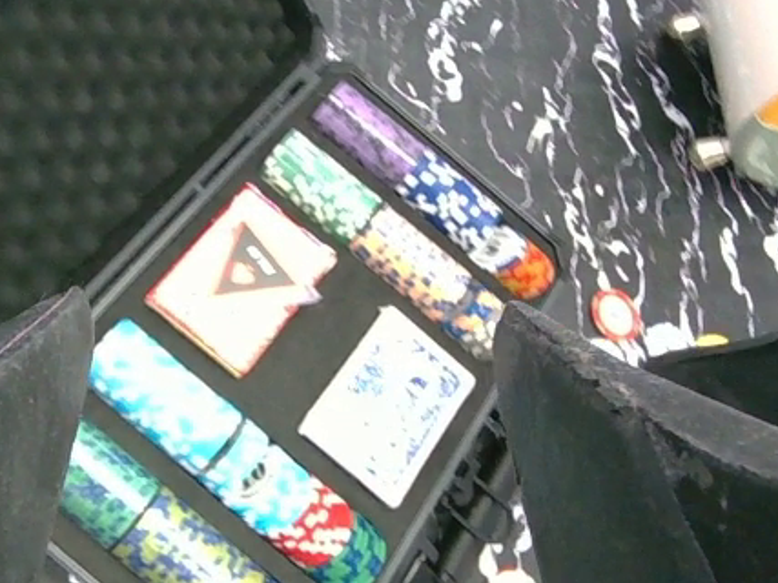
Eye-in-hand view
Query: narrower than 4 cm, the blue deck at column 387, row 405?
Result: No.
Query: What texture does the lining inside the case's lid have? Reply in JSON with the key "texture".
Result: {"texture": "bumpy"}
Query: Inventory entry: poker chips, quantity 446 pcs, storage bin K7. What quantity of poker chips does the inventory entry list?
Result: The entry lists 446 pcs of poker chips.
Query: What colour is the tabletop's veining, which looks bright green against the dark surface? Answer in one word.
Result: White
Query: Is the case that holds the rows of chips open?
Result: Yes, the case is open.
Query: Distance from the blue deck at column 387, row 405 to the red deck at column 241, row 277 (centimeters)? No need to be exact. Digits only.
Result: 11
